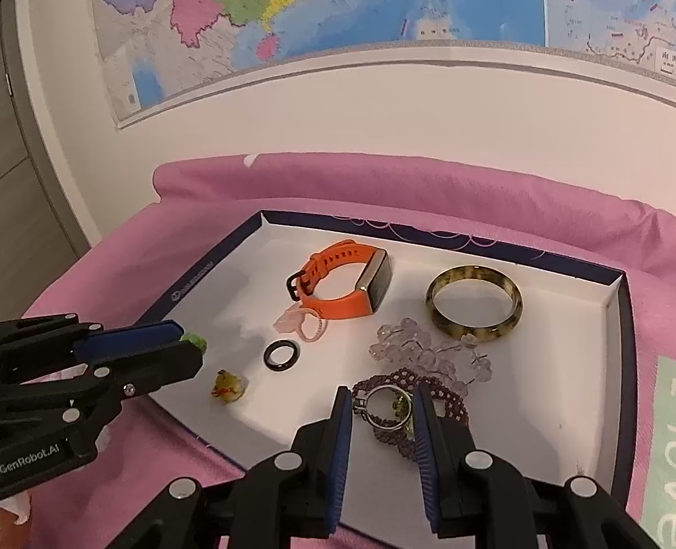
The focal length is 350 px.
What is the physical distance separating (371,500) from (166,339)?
0.418 ft

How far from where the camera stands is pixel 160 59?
416 millimetres

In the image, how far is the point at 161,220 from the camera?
0.437 meters

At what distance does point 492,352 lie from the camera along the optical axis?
17.6 cm

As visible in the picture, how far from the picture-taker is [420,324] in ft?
0.665

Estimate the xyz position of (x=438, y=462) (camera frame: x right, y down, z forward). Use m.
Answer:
(0.024, 0.046, 0.074)

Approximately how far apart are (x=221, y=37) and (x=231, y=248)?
282mm

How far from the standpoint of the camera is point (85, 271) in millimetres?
386

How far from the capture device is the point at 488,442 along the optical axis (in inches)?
5.43

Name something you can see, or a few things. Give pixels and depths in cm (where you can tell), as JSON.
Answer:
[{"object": "purple beaded bracelet", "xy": [452, 401]}, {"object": "black ring", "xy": [282, 356]}, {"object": "mottled bangle", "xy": [473, 304]}, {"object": "yellow charm", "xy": [230, 386], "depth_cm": 18.5}, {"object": "pink ring", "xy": [301, 322]}, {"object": "orange watch band", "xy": [344, 287]}]

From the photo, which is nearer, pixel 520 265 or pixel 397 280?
pixel 520 265

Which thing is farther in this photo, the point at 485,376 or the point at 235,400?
the point at 235,400

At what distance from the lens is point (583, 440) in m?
0.122

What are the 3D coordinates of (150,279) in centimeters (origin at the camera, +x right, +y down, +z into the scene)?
(-19.2, 0.0, 31.8)

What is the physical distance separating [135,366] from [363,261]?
0.175 meters

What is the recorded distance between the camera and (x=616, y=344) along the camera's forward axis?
0.146 metres

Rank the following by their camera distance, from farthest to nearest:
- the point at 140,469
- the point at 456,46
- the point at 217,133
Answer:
the point at 217,133 > the point at 456,46 > the point at 140,469

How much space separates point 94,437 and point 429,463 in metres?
0.112
